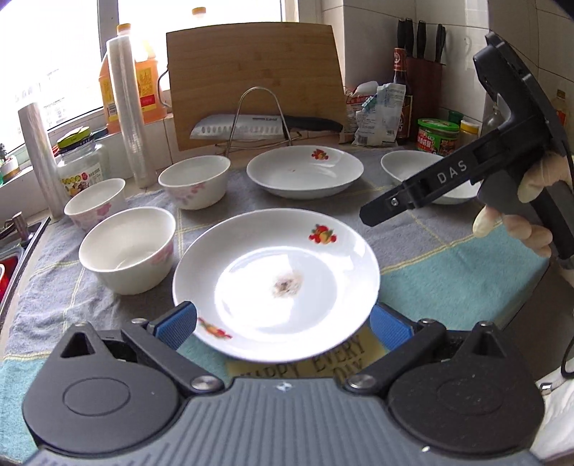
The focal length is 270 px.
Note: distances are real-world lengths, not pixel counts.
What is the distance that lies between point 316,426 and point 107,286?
25.4 cm

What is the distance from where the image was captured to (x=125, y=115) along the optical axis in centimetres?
37.6

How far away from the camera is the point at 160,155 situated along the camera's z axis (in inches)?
20.31

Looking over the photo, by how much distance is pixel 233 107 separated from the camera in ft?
1.471

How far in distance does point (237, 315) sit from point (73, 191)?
41.2 centimetres

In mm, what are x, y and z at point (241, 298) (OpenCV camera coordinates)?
(-39, 52, 236)

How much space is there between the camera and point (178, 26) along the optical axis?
0.407 m

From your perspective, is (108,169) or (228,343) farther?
(108,169)

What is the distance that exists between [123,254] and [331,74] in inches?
20.32

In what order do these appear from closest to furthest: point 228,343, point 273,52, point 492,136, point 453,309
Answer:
point 492,136 → point 228,343 → point 453,309 → point 273,52

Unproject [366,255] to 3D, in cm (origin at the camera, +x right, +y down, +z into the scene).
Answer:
(7.6, 1.4, 23.9)

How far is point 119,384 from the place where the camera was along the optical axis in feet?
0.168

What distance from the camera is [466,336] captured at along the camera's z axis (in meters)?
0.079

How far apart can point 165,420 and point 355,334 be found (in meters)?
0.188

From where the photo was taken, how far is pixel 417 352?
0.235 ft

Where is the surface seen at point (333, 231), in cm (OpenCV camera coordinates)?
(5.1, -0.9, 27.8)

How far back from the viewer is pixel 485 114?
452 mm

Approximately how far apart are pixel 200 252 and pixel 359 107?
52.1 centimetres

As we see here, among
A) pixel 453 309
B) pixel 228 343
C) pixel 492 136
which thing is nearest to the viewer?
pixel 492 136

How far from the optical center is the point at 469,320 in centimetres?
20.1

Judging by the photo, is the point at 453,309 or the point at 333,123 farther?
the point at 333,123

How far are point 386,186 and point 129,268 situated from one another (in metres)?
0.382
